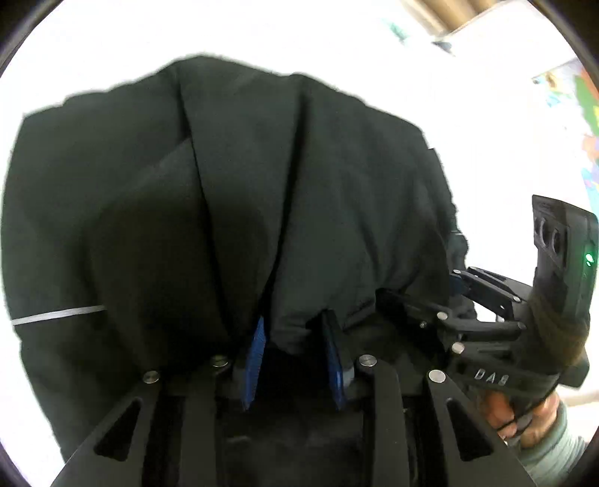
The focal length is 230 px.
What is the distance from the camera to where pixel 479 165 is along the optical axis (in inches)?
18.30

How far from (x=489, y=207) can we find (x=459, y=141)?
20.3cm

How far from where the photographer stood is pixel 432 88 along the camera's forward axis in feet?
1.616

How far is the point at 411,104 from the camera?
388 millimetres

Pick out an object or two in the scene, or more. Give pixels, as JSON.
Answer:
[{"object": "coloured map", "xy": [584, 112]}, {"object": "black jacket", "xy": [262, 187]}, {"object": "washed-out white bed", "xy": [112, 45]}]

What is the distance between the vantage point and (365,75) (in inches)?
13.02

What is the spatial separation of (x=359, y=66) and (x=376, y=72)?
0.053 m

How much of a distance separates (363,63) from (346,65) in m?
0.065

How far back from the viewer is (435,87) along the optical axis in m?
0.491

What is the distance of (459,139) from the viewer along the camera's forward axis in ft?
1.549

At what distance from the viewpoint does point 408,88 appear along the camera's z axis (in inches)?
16.41

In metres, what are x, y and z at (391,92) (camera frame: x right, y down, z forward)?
(0.198, -0.333, 0.359)

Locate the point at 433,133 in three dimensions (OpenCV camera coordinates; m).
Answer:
(0.317, -0.278, 0.406)

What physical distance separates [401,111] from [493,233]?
42.2 cm

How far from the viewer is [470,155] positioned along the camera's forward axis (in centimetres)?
46.9
